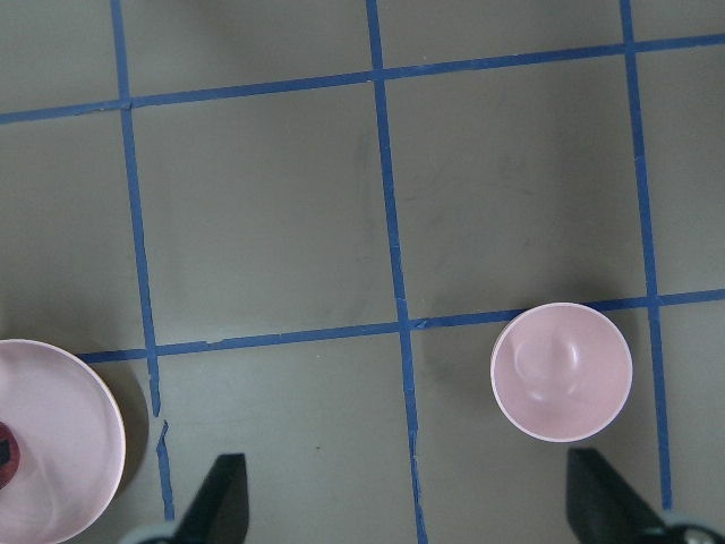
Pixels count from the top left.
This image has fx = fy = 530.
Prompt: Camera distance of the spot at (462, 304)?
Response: approximately 49.7 centimeters

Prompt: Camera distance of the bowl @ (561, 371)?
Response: approximately 49.5 centimeters

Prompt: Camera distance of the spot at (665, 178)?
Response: approximately 48.8 centimeters

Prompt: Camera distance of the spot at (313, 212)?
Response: approximately 49.6 centimeters

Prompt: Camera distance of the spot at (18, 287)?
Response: approximately 50.3 centimeters

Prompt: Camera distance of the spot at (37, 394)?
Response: approximately 50.2 centimeters

